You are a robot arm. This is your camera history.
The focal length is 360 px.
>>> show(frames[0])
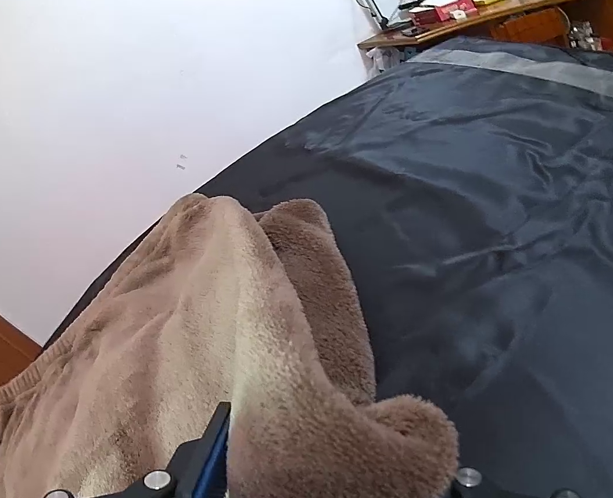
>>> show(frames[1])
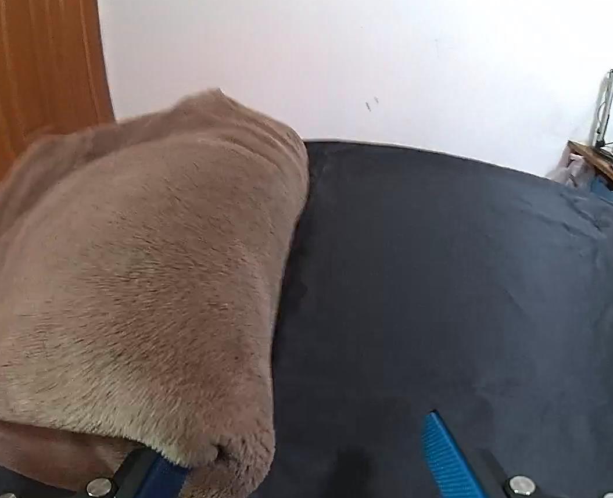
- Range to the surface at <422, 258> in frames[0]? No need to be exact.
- ~17 cm
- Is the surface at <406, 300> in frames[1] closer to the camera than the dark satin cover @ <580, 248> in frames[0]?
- No
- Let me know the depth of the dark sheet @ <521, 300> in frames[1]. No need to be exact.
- ~19 cm
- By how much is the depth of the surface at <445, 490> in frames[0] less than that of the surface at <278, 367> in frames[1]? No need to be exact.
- 8 cm
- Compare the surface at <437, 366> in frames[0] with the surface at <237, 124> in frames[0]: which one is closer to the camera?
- The surface at <437, 366> in frames[0]
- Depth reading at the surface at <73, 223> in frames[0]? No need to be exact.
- ~134 cm
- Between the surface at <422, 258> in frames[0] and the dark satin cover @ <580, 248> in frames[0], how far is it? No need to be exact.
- ~8 cm
